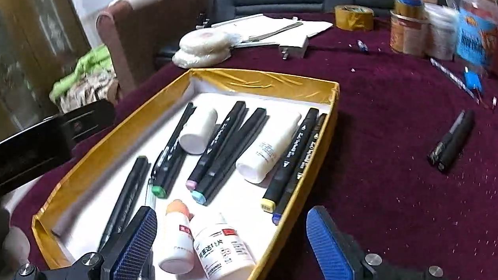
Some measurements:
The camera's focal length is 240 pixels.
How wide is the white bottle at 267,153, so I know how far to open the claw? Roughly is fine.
About 3 cm
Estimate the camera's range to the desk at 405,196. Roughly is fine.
About 18 cm
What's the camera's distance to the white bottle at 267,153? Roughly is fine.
About 22 cm
